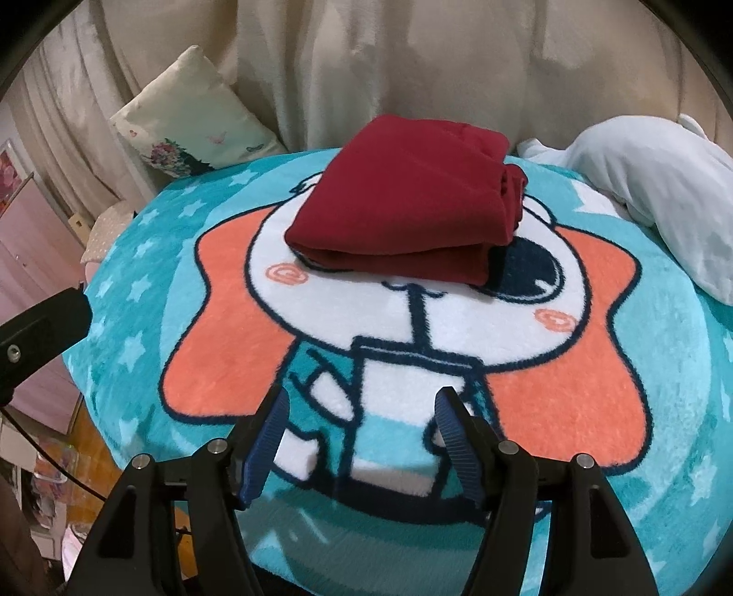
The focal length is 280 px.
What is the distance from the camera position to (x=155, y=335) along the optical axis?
254 mm

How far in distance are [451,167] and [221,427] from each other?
0.901ft

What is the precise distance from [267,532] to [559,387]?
0.736ft

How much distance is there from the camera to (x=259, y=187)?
1.248 feet

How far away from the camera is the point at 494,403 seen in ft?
0.542

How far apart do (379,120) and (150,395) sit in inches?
16.87

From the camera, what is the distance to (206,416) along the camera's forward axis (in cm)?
19.2

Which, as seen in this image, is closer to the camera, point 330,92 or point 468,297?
point 468,297

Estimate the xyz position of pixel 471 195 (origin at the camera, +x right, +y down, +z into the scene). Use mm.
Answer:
(71, -79, 164)

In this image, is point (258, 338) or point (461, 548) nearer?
point (461, 548)

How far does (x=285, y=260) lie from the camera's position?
0.269 m

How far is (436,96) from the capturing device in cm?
31.2

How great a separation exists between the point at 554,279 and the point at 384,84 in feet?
1.183

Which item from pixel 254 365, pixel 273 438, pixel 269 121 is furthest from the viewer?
pixel 269 121

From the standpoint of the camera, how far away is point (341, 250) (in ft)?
0.706

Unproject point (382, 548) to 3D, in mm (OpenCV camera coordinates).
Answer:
(12, 140, 126)

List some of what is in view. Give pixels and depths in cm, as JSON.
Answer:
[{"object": "blanket", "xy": [596, 390], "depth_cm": 14.9}]

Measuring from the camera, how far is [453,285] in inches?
8.71
